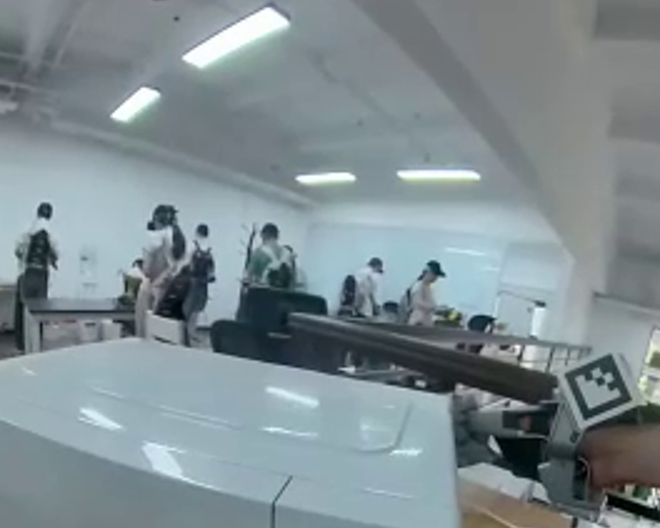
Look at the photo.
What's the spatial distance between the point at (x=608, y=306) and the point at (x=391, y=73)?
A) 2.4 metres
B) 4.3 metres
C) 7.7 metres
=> B) 4.3 metres
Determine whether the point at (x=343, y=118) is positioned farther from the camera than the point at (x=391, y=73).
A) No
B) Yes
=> B) Yes
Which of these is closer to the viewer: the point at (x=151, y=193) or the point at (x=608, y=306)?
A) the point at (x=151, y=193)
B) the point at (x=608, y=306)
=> B) the point at (x=608, y=306)
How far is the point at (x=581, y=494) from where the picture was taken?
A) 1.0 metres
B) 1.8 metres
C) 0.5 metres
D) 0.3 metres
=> D) 0.3 metres
